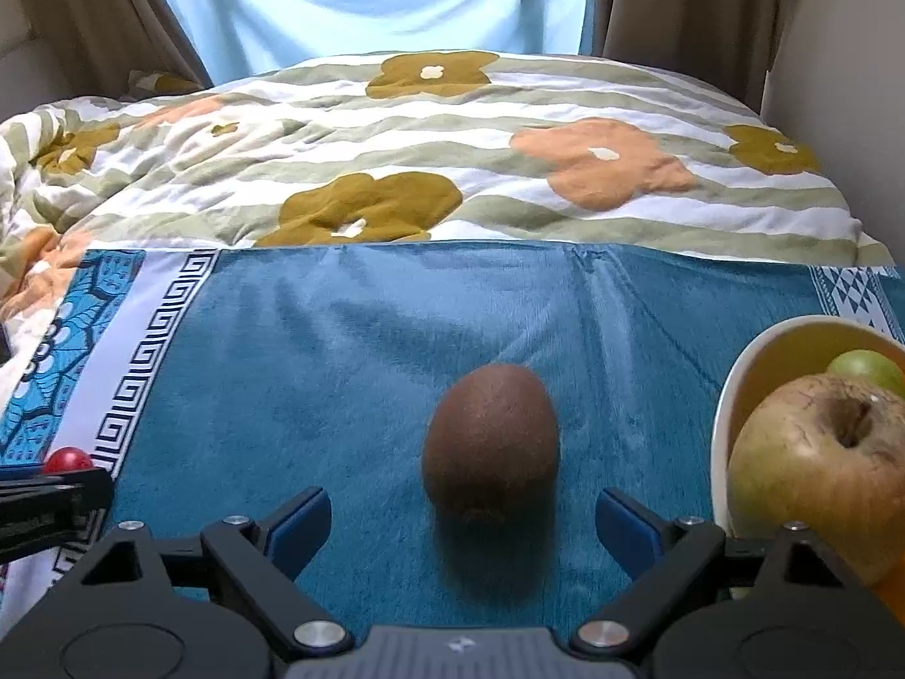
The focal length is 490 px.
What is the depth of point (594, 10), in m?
0.986
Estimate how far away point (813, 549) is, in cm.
7.0
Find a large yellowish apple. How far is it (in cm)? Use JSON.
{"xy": [833, 452], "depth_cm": 9.9}
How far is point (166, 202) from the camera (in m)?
0.677
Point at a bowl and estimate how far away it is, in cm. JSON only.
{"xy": [797, 347], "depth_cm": 18.4}
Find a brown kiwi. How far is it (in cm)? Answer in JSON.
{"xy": [491, 456], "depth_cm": 15.6}
